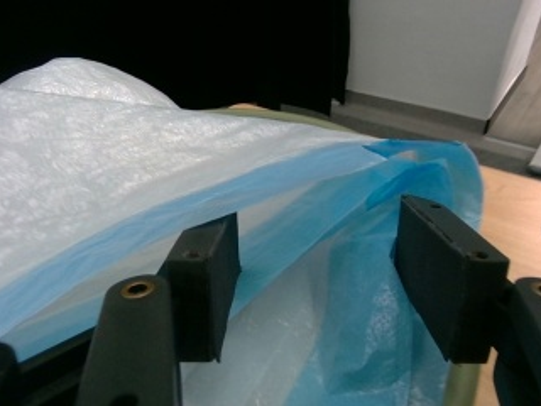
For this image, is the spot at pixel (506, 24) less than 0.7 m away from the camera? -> no
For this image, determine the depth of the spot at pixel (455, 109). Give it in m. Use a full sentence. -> The camera is separated from the spot at pixel (455, 109) by 1.684 m.
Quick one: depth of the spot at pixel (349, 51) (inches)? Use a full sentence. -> Looking through the camera, the spot at pixel (349, 51) is about 72.1 in away.
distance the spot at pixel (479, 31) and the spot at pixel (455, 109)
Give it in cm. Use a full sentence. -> The segment joining the spot at pixel (479, 31) and the spot at pixel (455, 109) has a length of 34.8 cm.
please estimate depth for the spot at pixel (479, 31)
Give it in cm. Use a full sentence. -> The camera is separated from the spot at pixel (479, 31) by 145.2 cm.
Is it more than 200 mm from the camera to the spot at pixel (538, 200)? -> yes
